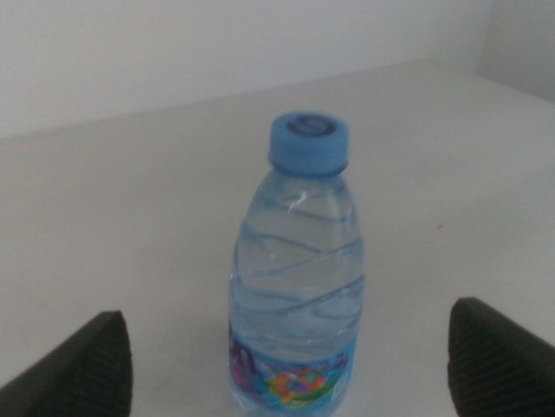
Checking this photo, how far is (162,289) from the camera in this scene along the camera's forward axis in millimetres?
368

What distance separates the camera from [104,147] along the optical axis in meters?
0.55

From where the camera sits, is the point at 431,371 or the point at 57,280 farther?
the point at 57,280

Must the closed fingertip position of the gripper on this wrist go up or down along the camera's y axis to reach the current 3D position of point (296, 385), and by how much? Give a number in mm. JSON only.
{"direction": "down", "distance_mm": 50}

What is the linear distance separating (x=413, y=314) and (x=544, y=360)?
0.27 metres

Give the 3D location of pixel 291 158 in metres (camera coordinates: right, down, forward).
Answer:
(0.005, -0.018, 0.191)

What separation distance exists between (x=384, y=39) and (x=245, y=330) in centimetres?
63.3

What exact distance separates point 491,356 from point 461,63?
0.89m

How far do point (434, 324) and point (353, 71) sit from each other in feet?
1.66

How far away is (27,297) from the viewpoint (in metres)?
0.35

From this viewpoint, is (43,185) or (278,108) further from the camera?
(278,108)

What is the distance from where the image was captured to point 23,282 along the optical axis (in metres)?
0.37

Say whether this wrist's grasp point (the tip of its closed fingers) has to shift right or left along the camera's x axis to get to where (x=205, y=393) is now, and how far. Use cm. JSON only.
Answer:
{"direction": "left", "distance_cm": 4.4}

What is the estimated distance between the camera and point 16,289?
361mm

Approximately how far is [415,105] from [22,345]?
56.7 centimetres

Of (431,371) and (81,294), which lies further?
(81,294)

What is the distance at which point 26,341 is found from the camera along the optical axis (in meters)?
0.32

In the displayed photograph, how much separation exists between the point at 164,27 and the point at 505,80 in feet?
1.99

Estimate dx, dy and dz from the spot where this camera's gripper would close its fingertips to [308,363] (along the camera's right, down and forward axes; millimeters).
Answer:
(10, 37, 112)

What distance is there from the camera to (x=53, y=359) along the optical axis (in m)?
0.09

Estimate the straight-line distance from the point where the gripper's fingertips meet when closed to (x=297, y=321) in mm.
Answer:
106

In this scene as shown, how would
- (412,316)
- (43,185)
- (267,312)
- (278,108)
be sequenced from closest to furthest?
(267,312) < (412,316) < (43,185) < (278,108)

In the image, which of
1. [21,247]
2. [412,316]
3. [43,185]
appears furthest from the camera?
[43,185]

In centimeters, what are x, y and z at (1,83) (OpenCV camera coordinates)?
(-26.2, -11.8, 50.0)

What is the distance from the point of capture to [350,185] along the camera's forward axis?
0.51 meters

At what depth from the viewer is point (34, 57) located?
503 mm

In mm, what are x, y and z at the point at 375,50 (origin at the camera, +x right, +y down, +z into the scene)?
(142, -230, 767)
